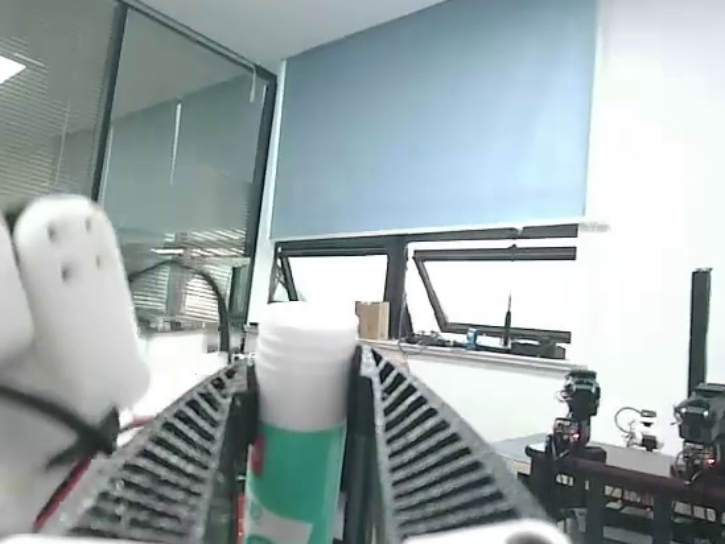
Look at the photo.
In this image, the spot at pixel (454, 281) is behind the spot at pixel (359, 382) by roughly 2.4 metres.
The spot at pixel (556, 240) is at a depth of 2.3 metres.
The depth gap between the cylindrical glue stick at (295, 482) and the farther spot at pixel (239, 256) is 3.3 metres.
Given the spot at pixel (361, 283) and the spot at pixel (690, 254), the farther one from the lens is the spot at pixel (361, 283).
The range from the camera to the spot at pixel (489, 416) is 2.3 metres.
